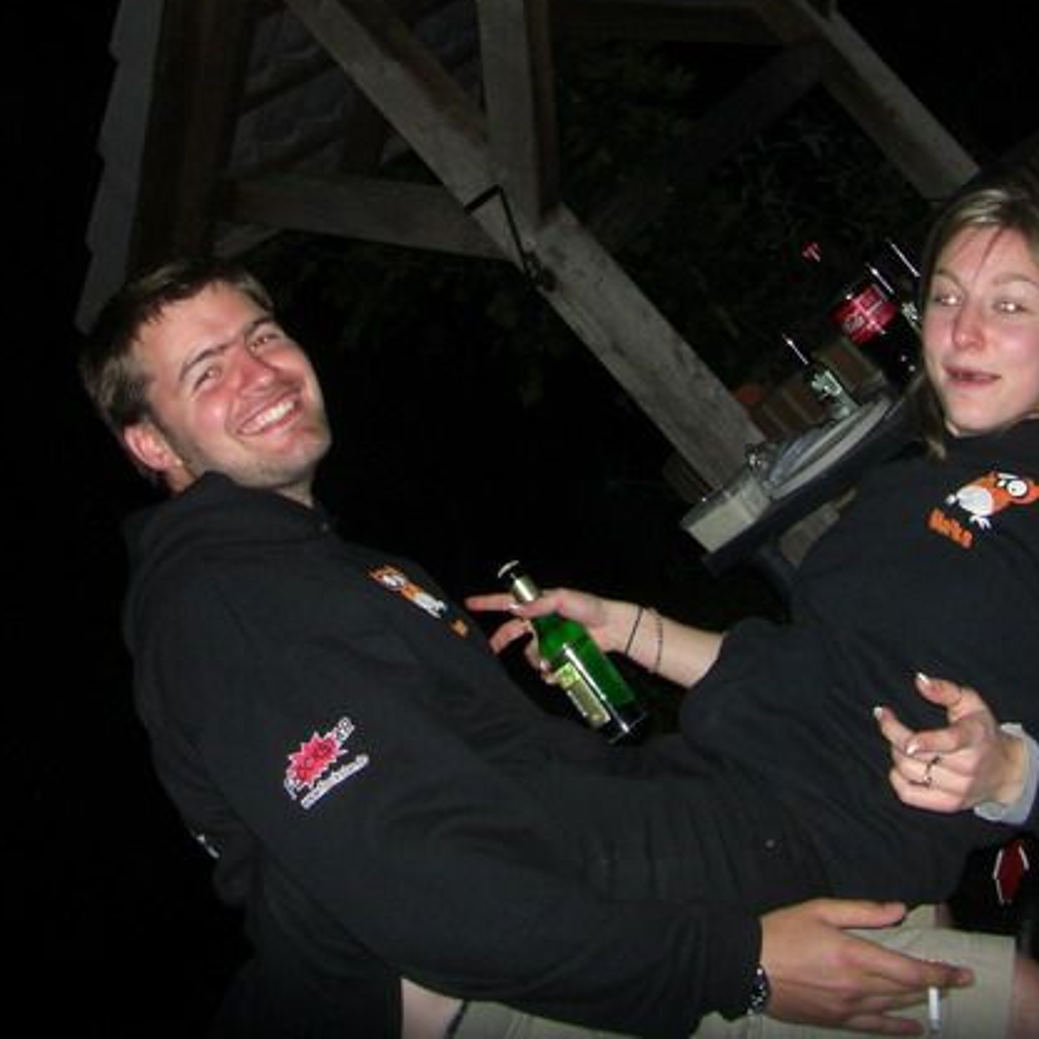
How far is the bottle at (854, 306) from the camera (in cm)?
340.0
